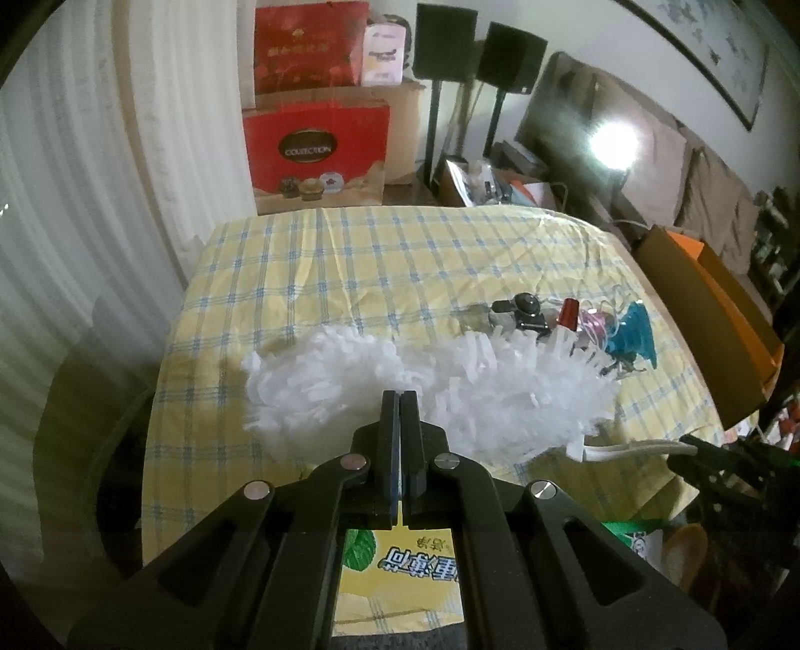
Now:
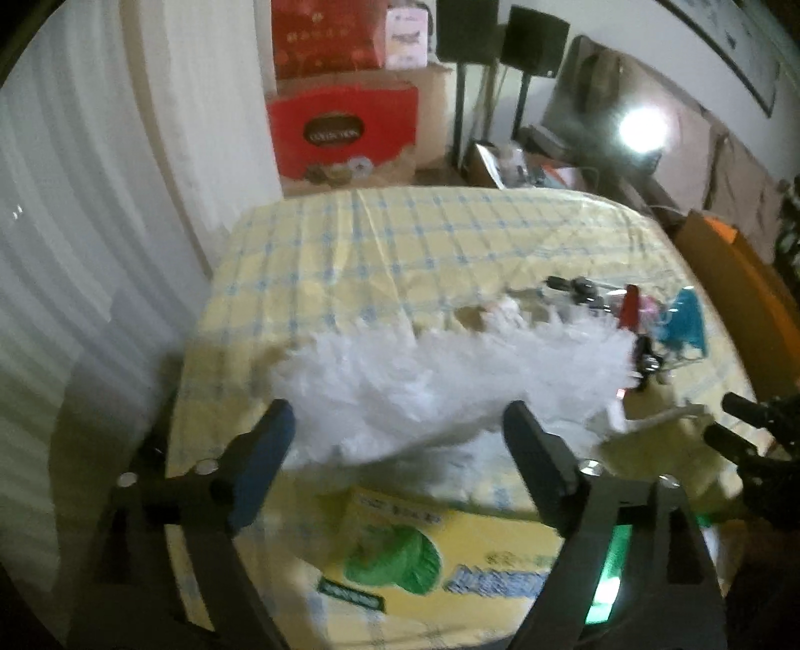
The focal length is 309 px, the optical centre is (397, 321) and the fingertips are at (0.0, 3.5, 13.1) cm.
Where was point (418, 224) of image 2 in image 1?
[376, 243]
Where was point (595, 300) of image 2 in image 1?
[537, 316]
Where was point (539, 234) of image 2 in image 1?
[492, 252]
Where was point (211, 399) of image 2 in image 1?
[184, 402]
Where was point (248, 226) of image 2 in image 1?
[220, 242]
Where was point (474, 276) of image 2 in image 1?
[424, 293]
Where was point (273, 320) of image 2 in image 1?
[239, 332]
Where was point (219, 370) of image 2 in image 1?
[190, 376]
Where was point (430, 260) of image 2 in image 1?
[384, 277]
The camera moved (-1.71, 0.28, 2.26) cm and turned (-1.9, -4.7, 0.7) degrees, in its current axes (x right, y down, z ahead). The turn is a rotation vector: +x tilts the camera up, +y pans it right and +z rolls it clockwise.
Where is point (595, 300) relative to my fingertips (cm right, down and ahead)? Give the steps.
Match in image 1: (537, 316)
Lens distortion: too large to triangulate
Estimated depth ≈ 18.8 cm
Right of the camera ≈ 14.2 cm
Down from the camera ≈ -1.5 cm
Offset = (right, down, depth) - fingertips = (14.2, -1.5, 18.8) - (0.0, 3.5, 13.1) = (14.2, -5.0, 5.7) cm
Between the fingers? no
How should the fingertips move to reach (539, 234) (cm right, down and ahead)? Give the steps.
Match in image 1: (492, 252)
Lens distortion: too large to triangulate
Estimated depth ≈ 28.6 cm
Right of the camera ≈ 14.6 cm
Down from the camera ≈ -8.9 cm
Offset = (right, down, depth) - fingertips = (14.6, -8.9, 28.6) - (0.0, 3.5, 13.1) = (14.6, -12.4, 15.5) cm
Between the fingers? no
